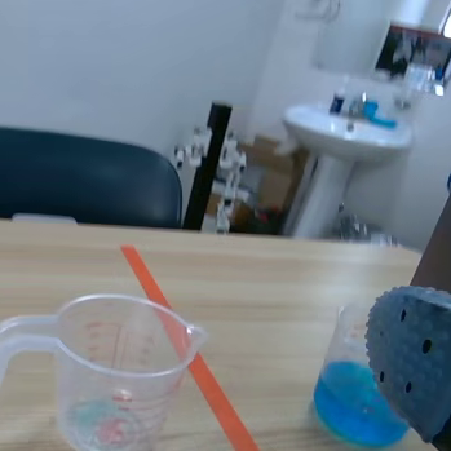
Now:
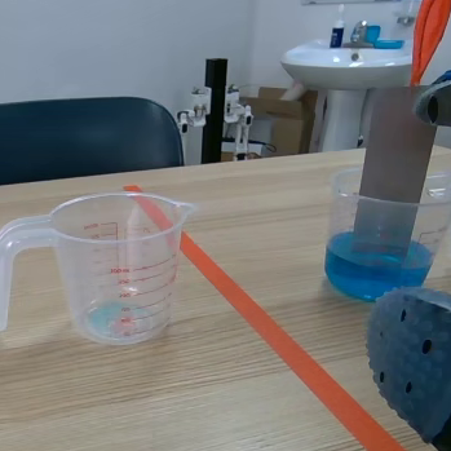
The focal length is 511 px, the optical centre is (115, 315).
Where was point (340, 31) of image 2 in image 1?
[341, 101]
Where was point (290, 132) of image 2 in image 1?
[277, 186]
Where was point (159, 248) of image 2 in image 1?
[166, 382]
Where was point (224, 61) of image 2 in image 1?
[228, 109]
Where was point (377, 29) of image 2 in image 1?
[375, 106]
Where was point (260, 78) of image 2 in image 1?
[258, 127]
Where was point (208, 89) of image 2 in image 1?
[209, 131]
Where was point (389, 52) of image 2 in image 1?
[382, 130]
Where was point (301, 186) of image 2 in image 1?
[294, 280]
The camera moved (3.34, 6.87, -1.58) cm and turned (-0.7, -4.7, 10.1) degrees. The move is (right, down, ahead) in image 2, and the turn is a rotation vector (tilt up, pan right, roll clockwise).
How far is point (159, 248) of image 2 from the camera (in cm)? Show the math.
Match in image 1: (166, 382)
Lens distortion: small
Without the rotation = (166, 382) rotated by (0.7, 4.7, -10.1) degrees = (219, 363)
Parallax in y = 363 - 248 = 115 px
Pixels from centre = 363 - 315 = 48 px
Depth = (focal length · move down - pixels from centre · move ahead) / parallax = (511 · 6.87 - 48 · (-1.58)) / 115 = (3510.57 - (-75.84)) / 115 = 3586.41 / 115 = 31.2 cm
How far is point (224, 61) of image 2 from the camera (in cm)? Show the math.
Match in image 1: (228, 109)
Lens distortion: small
Without the rotation = (228, 109) rotated by (0.7, 4.7, -10.1) degrees = (234, 77)
Parallax in y = 77 - 61 = 16 px
Pixels from centre = 77 - 315 = -238 px
Depth = (focal length · move down - pixels from centre · move ahead) / parallax = (511 · 6.87 - (-238) · (-1.58)) / 16 = (3510.57 - 376.04) / 16 = 3134.53 / 16 = 195.9 cm
